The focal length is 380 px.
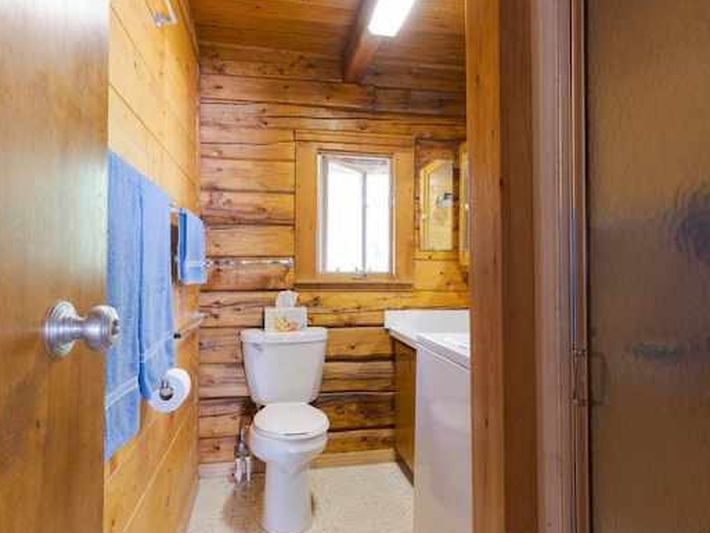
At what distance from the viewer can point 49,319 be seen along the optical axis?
17.5 inches

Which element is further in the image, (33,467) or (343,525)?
(343,525)

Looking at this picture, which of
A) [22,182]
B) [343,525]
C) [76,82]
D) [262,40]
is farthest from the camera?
[262,40]

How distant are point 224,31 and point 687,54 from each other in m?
2.17

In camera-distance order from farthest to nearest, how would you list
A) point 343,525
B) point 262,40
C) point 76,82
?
point 262,40
point 343,525
point 76,82

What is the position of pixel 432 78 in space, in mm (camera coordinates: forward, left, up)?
(2440, -495, 1211)

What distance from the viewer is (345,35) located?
212 cm

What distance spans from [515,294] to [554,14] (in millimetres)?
550

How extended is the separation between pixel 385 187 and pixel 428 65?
802 mm

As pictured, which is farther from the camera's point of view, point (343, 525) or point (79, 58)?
point (343, 525)

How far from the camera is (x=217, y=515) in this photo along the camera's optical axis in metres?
1.84

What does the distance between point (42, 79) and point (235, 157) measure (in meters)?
1.85

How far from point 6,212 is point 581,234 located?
843 millimetres

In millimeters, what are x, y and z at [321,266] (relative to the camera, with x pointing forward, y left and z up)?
(2361, 210, 2)

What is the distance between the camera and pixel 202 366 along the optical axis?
84.9 inches

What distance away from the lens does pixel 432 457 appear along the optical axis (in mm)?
1279

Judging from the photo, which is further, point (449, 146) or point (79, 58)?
point (449, 146)

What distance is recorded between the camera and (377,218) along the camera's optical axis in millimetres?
2459

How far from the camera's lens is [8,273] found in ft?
1.24

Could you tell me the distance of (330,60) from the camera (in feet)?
7.54

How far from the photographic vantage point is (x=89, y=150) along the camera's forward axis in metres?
0.55

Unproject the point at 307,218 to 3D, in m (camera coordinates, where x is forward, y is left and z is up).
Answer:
(2.27, 0.28, 0.29)

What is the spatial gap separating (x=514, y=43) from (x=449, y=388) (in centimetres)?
92
